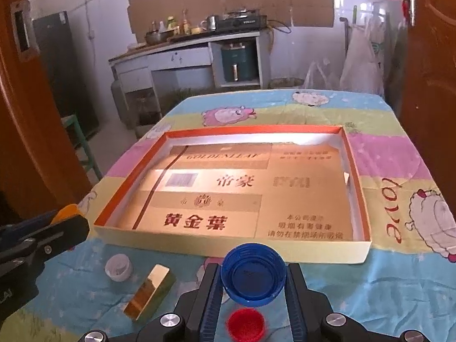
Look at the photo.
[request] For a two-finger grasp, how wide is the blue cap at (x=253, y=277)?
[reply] 31 millimeters
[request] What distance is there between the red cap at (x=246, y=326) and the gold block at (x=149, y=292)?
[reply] 92 millimeters
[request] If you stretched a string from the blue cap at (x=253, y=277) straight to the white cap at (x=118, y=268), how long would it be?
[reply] 190 millimeters
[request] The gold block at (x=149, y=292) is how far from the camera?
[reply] 211 millimeters
